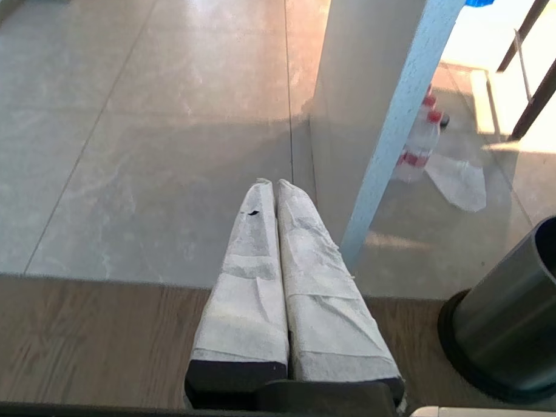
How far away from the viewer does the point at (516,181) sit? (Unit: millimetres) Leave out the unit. 1186
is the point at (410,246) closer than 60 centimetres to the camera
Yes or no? no
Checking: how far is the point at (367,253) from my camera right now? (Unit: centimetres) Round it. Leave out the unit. 96
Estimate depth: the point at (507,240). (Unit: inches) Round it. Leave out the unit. 41
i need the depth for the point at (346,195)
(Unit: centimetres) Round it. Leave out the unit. 74
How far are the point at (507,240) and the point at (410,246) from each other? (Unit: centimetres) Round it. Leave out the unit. 25
